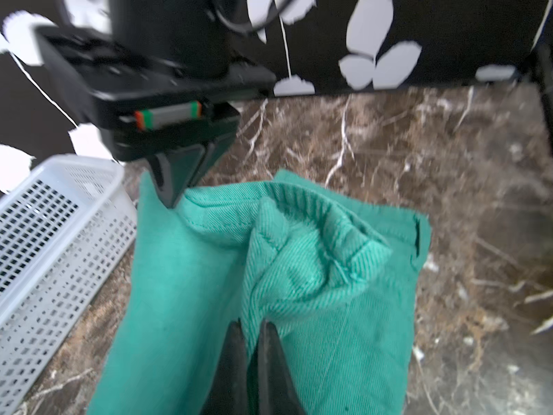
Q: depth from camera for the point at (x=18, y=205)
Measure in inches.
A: approximately 14.9 inches
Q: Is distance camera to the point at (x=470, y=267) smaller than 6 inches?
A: no
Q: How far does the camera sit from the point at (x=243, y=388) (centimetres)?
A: approximately 6.5 centimetres
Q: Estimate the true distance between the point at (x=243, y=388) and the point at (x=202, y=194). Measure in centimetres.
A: approximately 11.5 centimetres
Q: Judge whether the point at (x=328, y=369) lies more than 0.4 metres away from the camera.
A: no
